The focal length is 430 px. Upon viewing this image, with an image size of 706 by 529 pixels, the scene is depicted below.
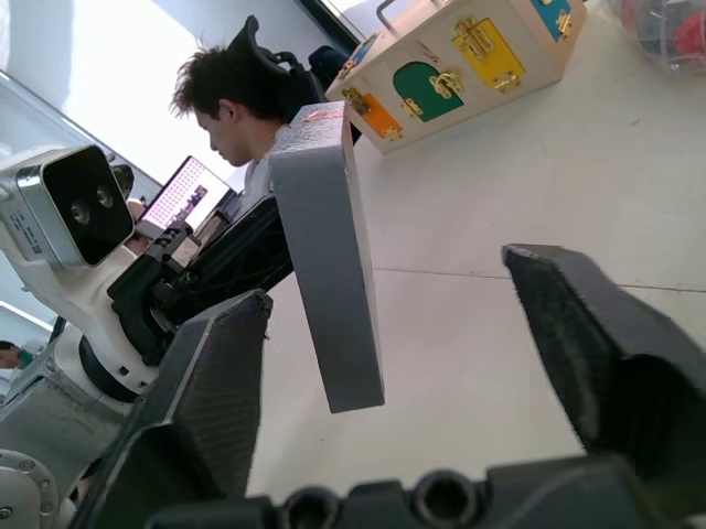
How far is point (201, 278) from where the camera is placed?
0.546 ft

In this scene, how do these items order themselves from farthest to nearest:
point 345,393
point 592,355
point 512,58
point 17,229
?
point 512,58 > point 17,229 > point 345,393 > point 592,355

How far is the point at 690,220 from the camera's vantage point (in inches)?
10.07

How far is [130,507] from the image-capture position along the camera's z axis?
0.062 m

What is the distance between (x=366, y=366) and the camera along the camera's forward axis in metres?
0.110

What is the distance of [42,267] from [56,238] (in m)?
0.013

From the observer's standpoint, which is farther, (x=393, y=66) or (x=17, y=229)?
(x=393, y=66)

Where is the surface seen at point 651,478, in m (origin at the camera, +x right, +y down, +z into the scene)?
(0.044, 0.033, 0.065)

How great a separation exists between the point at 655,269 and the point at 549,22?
1.016 feet

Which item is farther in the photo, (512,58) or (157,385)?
(512,58)

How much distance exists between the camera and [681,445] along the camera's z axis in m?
0.062

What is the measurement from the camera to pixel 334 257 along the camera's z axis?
10.0cm

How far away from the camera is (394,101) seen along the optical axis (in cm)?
54.8

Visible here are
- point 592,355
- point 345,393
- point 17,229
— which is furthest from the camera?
point 17,229

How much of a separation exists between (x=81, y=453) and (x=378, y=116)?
0.502 meters

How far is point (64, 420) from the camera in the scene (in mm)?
193

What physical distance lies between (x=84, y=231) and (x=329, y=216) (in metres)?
0.110

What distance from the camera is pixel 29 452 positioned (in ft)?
0.632

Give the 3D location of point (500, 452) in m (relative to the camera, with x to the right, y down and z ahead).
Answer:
(0.078, 0.104, 0.239)

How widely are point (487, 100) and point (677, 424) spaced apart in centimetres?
48.6

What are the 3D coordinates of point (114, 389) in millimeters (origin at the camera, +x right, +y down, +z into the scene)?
(-107, 56, 189)

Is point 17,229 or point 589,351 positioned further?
point 17,229

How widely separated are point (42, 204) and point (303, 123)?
3.74 inches
